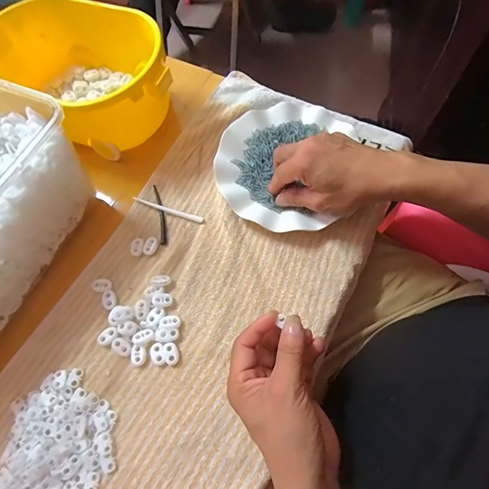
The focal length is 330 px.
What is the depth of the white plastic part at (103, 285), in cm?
37.8
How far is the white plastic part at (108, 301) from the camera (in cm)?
37.2
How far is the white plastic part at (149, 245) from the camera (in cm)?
39.4
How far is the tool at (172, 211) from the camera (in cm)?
41.3
